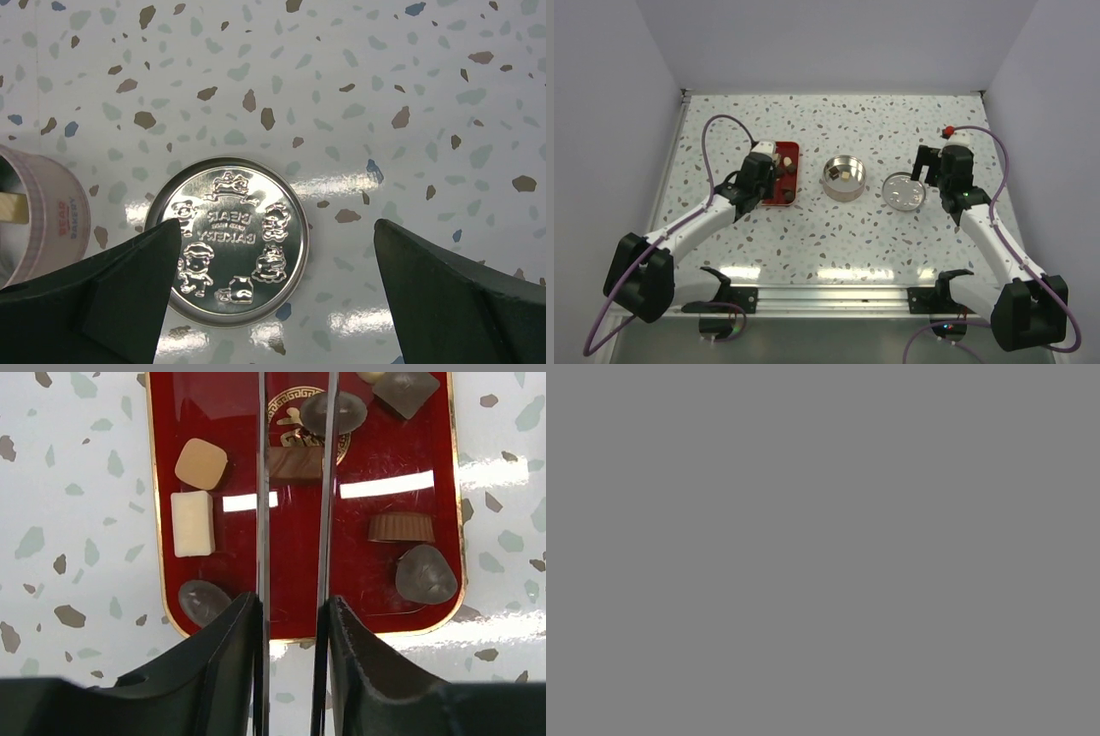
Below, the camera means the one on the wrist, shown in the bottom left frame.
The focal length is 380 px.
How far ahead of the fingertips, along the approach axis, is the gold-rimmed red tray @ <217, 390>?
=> Around 0.140 metres.
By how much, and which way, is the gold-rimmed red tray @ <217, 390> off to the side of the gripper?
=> 0.048 metres to the left.
